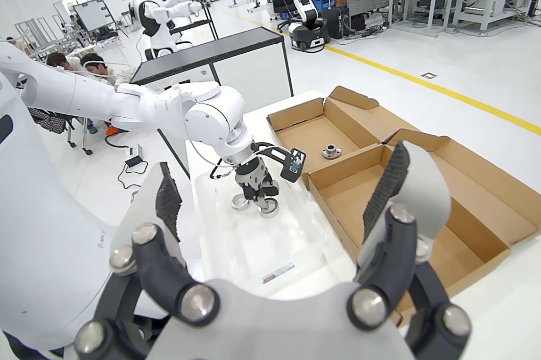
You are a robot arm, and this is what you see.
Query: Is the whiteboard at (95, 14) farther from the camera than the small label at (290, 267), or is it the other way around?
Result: The whiteboard
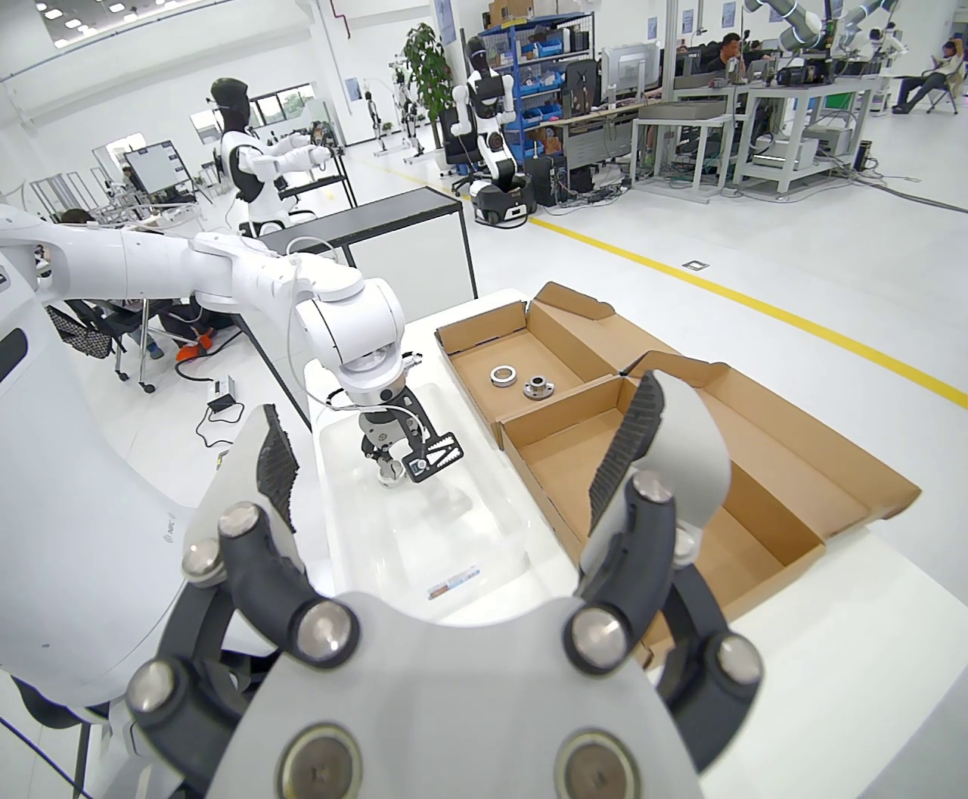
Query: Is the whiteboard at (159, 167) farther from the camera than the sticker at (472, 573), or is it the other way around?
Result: The whiteboard
